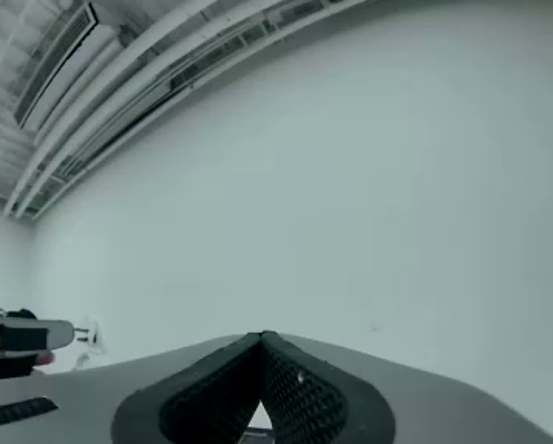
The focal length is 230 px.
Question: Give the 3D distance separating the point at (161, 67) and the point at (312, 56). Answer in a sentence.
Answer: distance from the point at (161, 67) to the point at (312, 56) is roughly 35.7 inches

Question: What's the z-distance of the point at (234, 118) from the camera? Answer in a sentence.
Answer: The point at (234, 118) has a depth from the camera of 48.8 inches.

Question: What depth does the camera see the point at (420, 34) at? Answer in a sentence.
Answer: As far as I can tell, the point at (420, 34) is 37.1 inches from the camera.

